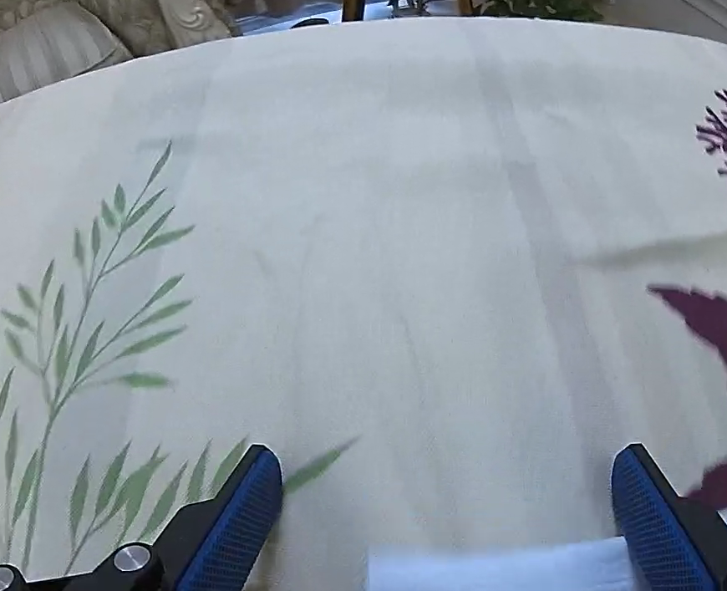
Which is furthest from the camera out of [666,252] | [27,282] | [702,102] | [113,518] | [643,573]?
[702,102]

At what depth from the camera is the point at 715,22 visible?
1.215 meters

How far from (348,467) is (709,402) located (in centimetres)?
9.8

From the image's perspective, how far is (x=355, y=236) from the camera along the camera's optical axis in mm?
162

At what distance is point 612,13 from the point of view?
1597mm

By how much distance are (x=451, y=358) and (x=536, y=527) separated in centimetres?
4.9

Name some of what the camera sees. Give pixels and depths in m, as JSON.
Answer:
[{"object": "white paper roll", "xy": [498, 588], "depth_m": 0.092}, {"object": "floral bed cover", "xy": [414, 249], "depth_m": 0.156}]

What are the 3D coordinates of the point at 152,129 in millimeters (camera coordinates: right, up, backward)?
(-100, 76, -217)

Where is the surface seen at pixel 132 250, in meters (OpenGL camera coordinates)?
(-0.083, 0.017, -0.172)

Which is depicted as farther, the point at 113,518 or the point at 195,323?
the point at 195,323

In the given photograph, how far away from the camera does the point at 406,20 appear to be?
246mm

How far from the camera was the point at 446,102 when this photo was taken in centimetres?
20.0

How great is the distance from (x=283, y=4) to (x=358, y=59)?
1497mm

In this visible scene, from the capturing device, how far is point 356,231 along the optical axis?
163mm

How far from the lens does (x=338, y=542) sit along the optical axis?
0.109m

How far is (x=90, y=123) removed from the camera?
232mm

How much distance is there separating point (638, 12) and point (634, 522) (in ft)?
6.863

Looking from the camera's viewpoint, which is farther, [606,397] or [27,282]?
[27,282]
